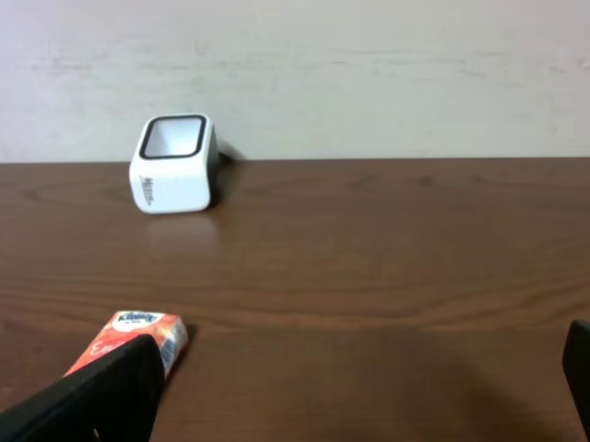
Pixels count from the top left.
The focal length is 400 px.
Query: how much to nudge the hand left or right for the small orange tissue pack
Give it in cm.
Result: left 16.6 cm
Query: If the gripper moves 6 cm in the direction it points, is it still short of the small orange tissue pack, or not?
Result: yes
